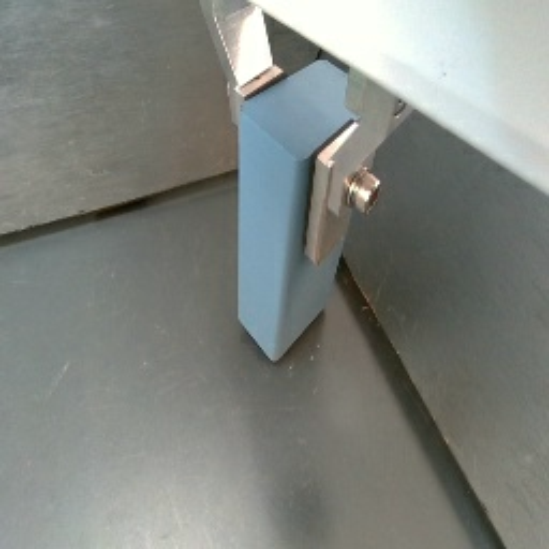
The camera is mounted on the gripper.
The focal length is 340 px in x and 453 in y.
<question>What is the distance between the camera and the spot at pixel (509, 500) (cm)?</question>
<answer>about 14.0 centimetres</answer>
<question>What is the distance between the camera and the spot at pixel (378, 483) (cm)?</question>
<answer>about 16.1 centimetres</answer>
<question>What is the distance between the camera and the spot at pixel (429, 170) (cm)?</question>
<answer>about 19.3 centimetres</answer>
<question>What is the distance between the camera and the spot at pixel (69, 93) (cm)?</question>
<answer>about 22.7 centimetres</answer>
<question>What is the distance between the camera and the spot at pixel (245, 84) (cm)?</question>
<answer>about 12.7 centimetres</answer>
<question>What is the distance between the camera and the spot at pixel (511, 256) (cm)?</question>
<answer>about 15.8 centimetres</answer>
